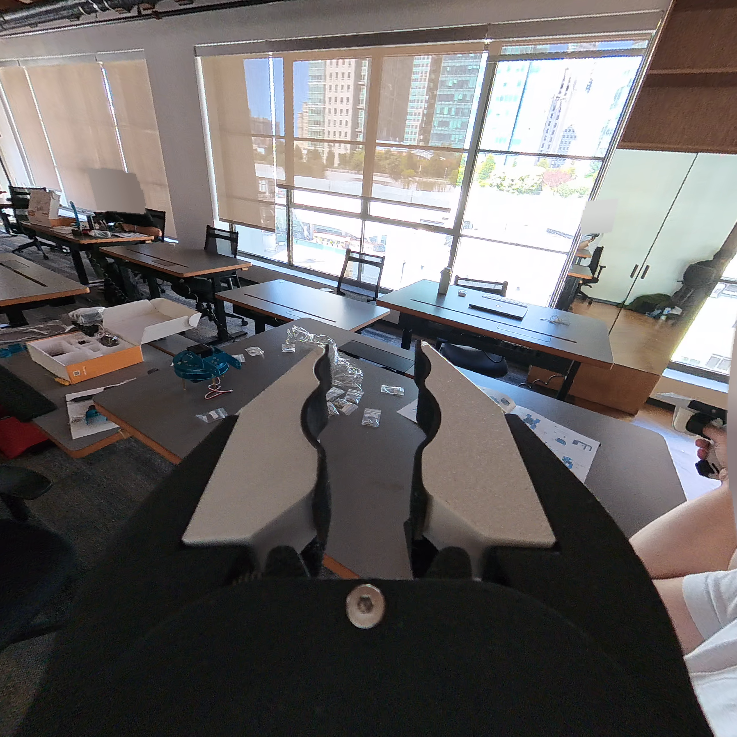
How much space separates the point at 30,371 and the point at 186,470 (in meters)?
1.953

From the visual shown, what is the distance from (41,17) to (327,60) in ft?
12.423

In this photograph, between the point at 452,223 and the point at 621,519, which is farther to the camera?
the point at 452,223

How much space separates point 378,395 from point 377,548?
434 millimetres

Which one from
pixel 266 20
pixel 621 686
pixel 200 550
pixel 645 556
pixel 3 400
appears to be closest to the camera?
pixel 621 686

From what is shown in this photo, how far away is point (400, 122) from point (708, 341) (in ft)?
12.253

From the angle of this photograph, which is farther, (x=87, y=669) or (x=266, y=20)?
(x=266, y=20)

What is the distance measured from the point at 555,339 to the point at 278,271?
4275mm

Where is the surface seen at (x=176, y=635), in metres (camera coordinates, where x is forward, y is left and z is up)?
(0.047, 0.027, -0.038)

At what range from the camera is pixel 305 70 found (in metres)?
3.880

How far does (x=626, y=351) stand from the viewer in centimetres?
277.6

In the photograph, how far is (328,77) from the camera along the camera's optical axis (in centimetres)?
378.9

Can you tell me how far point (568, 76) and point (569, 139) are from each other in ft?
1.472

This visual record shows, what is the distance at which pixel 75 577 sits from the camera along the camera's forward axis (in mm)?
1384

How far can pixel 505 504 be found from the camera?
0.068 metres

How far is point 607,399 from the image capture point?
2.971 meters

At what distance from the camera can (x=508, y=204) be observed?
3407mm

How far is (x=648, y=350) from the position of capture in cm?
269.5

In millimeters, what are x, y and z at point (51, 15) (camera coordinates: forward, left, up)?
(4227, 3829, 4286)

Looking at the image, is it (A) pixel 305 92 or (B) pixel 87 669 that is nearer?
(B) pixel 87 669

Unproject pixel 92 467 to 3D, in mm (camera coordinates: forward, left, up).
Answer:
(1895, 1551, -560)

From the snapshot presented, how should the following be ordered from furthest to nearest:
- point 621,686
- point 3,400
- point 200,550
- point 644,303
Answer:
point 644,303 > point 3,400 > point 200,550 > point 621,686

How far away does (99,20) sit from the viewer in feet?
14.997
